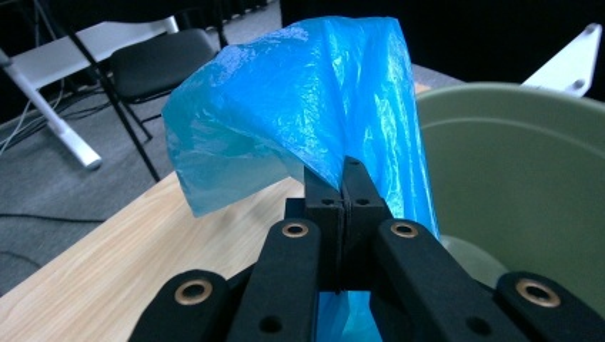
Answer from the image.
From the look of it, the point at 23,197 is 1.30 m from the camera.
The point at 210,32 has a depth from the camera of 2.26 m.
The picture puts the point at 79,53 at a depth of 1.50 m.
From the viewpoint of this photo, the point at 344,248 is 0.08 m away.
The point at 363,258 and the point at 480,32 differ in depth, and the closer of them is the point at 363,258.
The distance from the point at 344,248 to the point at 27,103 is 2.02 m.
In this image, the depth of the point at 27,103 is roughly 1.52 m.
